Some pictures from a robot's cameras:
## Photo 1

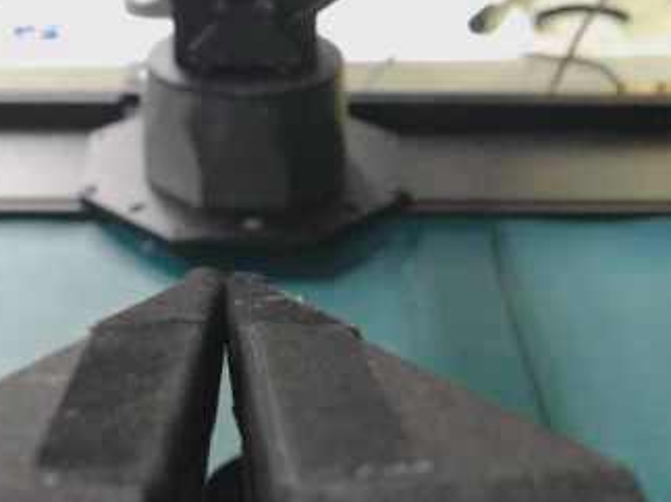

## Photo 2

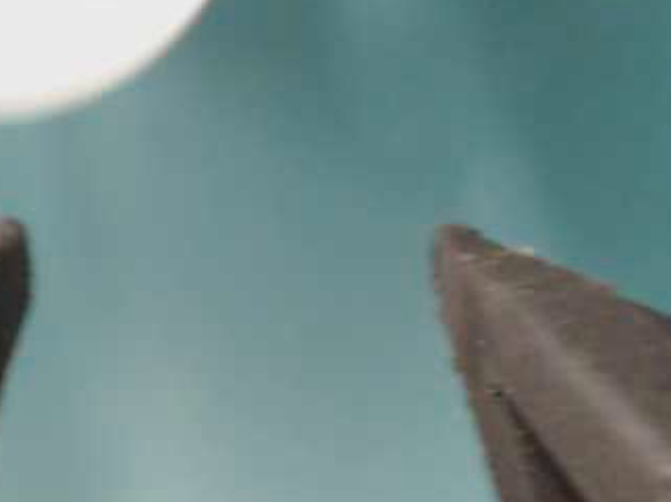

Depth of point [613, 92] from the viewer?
281 mm
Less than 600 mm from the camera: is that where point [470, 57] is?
yes
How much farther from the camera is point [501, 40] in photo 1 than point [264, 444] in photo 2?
770 mm
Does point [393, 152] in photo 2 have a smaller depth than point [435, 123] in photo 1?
yes
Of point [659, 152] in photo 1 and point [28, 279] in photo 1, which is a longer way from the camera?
point [659, 152] in photo 1
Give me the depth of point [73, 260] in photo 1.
589 mm
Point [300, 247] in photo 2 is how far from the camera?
278 mm
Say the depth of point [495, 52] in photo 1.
1020 mm
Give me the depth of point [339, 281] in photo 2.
279 mm
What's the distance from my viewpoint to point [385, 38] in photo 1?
1030 mm
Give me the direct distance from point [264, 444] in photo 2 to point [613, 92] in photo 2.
102 mm
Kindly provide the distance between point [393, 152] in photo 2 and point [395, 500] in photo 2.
72 mm
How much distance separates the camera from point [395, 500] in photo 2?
279 mm
